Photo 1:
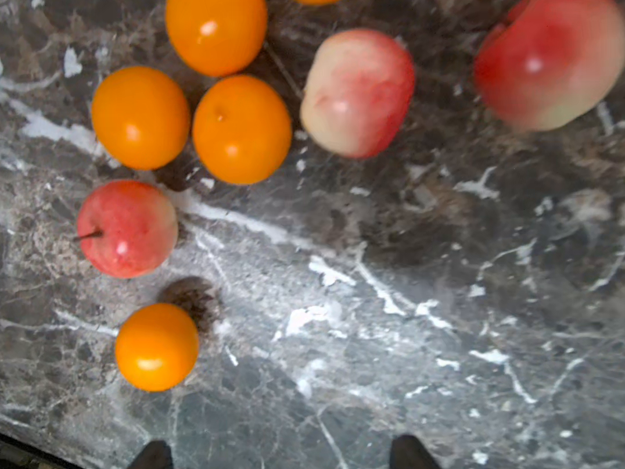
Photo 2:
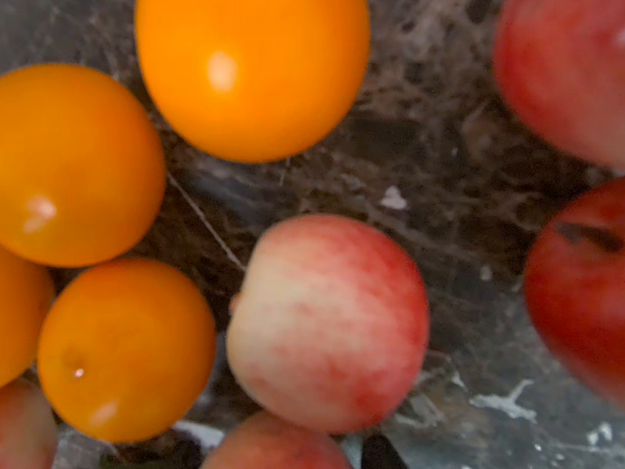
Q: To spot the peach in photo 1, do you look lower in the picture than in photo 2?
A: no
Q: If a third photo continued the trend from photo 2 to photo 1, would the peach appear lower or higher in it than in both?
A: higher
